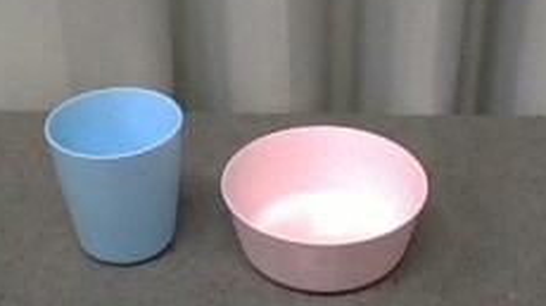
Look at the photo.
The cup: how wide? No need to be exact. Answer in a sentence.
The width of the cup is 3 inches.
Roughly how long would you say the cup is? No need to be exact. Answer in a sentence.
Tip to tip, the cup measures about 4 inches.
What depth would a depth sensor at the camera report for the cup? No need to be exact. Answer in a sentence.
By my estimate, the cup is 20 inches from the camera.
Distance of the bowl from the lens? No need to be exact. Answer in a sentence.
The bowl appears at a camera distance of 24 inches.
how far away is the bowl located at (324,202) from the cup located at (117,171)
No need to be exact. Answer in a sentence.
The estimated distance from the bowl to the cup is 6 inches.
